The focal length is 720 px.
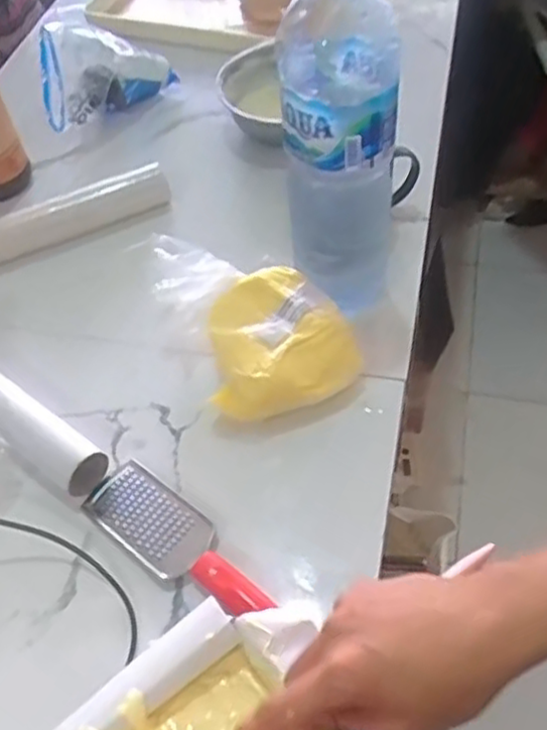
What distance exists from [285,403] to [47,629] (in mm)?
244

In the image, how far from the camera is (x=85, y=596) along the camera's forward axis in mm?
526

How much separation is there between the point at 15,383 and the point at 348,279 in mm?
300

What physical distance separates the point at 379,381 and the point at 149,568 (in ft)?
0.79

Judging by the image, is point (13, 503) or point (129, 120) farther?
point (129, 120)

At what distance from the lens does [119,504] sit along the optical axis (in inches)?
22.42

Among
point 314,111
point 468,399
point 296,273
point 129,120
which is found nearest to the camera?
point 314,111

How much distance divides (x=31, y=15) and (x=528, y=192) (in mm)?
1131

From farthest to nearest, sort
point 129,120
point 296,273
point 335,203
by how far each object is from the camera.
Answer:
point 129,120
point 296,273
point 335,203

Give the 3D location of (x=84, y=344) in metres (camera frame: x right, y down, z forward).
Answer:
(-0.174, -0.019, 0.663)

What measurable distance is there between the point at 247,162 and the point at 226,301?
0.880ft

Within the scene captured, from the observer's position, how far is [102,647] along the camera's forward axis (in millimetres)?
501

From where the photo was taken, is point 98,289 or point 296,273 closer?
point 296,273

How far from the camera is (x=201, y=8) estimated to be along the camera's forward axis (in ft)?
3.55

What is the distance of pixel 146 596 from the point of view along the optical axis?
0.52 metres

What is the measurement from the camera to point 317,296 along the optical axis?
62.0cm

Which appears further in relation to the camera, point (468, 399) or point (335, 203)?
point (468, 399)

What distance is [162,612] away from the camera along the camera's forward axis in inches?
20.14

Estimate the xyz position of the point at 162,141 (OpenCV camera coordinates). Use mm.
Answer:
(-133, -268, 864)

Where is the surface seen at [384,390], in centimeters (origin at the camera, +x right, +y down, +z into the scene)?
(9.5, 2.2, 61.6)

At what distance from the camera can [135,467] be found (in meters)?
0.59

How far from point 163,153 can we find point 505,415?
0.95m

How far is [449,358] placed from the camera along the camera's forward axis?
1512 mm
